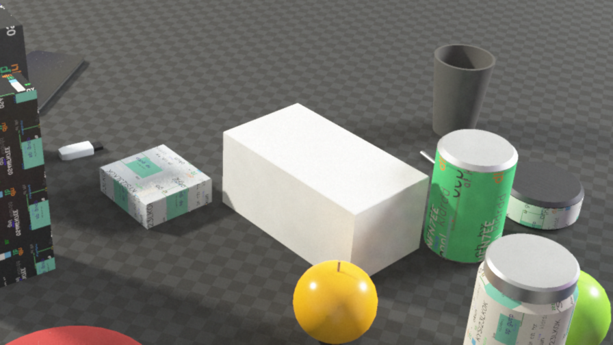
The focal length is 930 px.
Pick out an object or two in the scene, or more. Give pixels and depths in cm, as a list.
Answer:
- can [468, 194]: 84.3 cm
- box [155, 185]: 91.8 cm
- USB stick [79, 150]: 100.3 cm

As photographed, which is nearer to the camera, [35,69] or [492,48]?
[35,69]

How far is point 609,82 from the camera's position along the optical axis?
1.245 m

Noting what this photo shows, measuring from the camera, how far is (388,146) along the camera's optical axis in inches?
42.00

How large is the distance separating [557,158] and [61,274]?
1.862 feet

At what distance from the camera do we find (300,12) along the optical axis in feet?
4.548

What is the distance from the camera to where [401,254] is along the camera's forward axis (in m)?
0.886

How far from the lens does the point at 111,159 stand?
3.308ft

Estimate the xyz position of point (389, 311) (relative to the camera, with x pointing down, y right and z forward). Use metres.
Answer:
(0.123, 0.073, 0.823)

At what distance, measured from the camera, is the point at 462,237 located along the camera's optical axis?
0.868 meters

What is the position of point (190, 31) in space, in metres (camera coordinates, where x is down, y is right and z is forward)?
(-0.198, -0.163, 1.306)

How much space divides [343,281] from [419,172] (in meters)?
0.160

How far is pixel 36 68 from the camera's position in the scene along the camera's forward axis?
116.3cm

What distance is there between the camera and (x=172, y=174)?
0.937 meters

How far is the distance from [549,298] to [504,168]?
0.711 feet

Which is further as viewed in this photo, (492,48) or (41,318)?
(492,48)

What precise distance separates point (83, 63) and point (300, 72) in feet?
0.917

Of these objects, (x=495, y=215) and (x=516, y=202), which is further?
(x=516, y=202)
